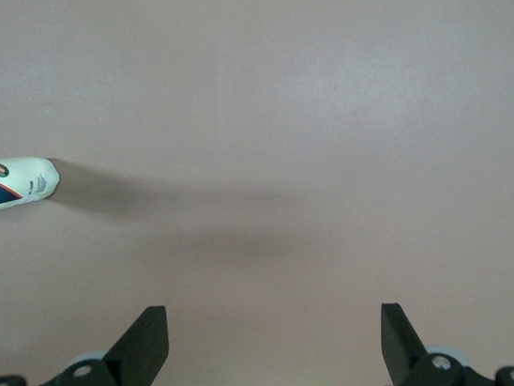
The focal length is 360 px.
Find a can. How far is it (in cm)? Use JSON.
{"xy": [23, 182], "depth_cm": 53.3}
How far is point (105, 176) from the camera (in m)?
0.614
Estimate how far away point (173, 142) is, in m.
0.606
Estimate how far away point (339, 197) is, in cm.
61.3
